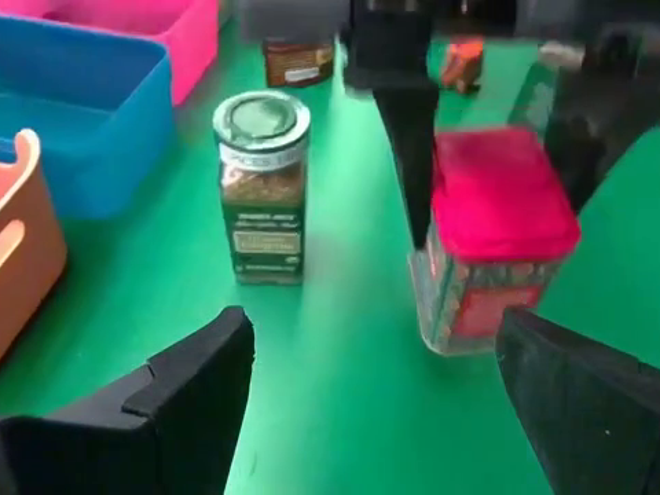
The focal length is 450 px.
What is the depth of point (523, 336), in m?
0.091
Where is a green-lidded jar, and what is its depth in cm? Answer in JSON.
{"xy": [263, 117], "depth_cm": 20.5}
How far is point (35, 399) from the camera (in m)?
0.226
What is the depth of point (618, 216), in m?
0.338
